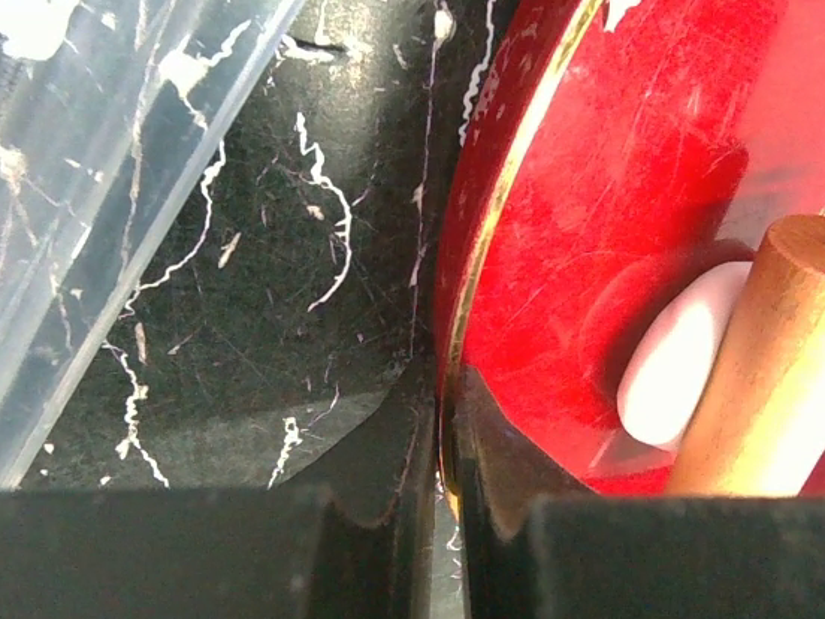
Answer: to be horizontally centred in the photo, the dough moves left.
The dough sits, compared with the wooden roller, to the left in the photo.
